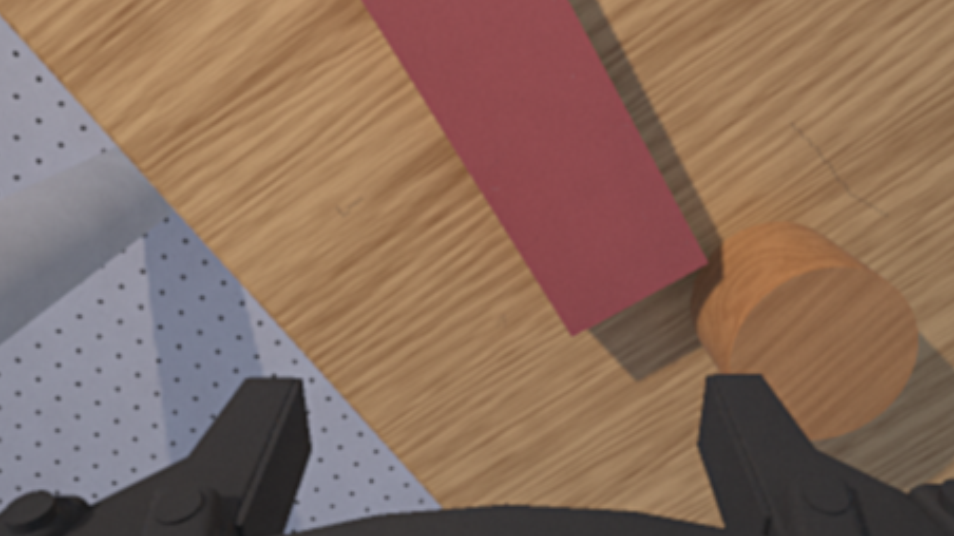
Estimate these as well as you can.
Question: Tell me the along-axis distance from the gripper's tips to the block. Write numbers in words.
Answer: six centimetres

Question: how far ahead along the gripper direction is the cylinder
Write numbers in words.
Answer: five centimetres

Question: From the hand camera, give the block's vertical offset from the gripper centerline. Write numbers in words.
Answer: three centimetres up

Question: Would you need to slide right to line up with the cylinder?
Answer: yes

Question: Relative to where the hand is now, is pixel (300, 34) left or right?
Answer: left

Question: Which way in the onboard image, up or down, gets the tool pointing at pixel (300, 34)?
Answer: up

